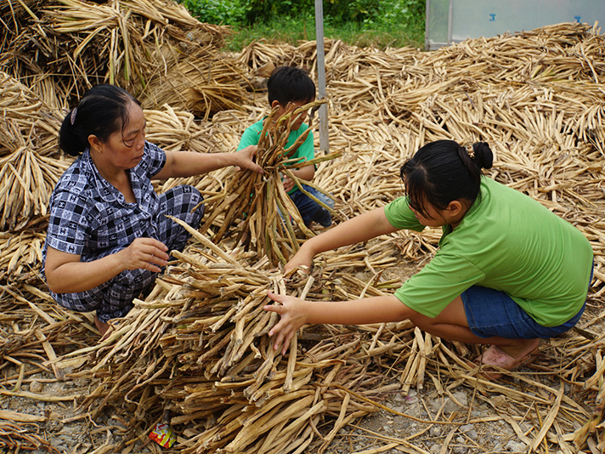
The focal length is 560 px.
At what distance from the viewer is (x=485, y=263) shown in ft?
6.01

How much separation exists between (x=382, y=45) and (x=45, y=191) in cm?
442

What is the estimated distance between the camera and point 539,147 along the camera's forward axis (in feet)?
13.1

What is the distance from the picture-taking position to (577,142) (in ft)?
13.3

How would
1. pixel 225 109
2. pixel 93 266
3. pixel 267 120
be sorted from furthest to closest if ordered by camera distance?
1. pixel 225 109
2. pixel 267 120
3. pixel 93 266

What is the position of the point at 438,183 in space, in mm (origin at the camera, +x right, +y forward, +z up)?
(433, 1759, 139)

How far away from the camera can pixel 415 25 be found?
24.4 ft

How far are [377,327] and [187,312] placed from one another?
32.5 inches

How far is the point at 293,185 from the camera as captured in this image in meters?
2.68

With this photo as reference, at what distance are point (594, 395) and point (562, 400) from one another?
4.6 inches

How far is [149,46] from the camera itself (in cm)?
448

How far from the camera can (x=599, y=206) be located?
334cm

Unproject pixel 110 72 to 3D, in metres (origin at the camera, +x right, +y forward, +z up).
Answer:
(-1.42, 4.13, 1.14)

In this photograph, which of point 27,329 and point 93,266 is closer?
point 93,266

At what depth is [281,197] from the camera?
258 cm

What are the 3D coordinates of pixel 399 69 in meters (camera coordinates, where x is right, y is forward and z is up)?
(0.93, 5.33, 1.51)

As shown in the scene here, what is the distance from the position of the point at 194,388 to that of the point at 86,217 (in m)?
0.89

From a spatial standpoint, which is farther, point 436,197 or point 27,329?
point 27,329

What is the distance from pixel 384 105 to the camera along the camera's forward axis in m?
4.69

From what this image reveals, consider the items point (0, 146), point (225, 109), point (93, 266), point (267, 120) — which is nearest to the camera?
point (93, 266)

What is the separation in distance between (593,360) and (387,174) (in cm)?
196

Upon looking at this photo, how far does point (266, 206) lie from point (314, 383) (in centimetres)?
97

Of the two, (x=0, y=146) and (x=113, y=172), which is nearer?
(x=113, y=172)
